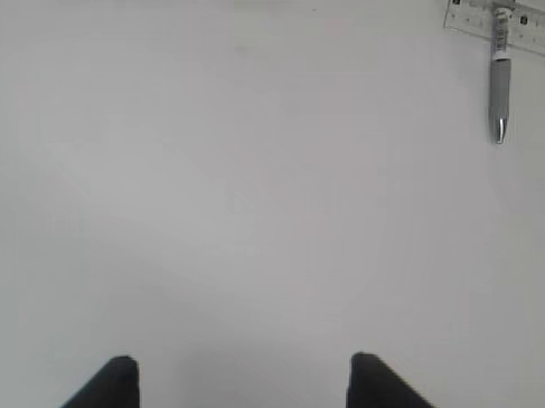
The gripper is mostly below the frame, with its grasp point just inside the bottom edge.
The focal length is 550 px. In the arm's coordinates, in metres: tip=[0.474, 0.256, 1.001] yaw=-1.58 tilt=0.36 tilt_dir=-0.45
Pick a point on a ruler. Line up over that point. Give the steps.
Ruler: at (541, 32)
Where the gripper would land: (181, 283)
Gap right in the picture ≈ 0.244 m
Gap up in the picture ≈ 0.169 m
Picture right, in the arm's axes = (cos(yaw), sin(yaw)) = (cos(-1.58), sin(-1.58)) = (-0.009, -1.000)
Picture up, in the arm's axes = (-sin(yaw), cos(yaw)) = (1.000, -0.009)
Move = gap right × picture right + gap up × picture up = 0.244 × (-0.009, -1.000) + 0.169 × (1.000, -0.009) = (0.167, -0.246) m
New position = tip + move = (0.474, 0.256) + (0.167, -0.246) = (0.641, 0.010) m
Length of the move = √(0.167² + (-0.246)²) = 0.297 m
Already lined up (within 0.02 m)? 0.297 ≥ 0.02, so no
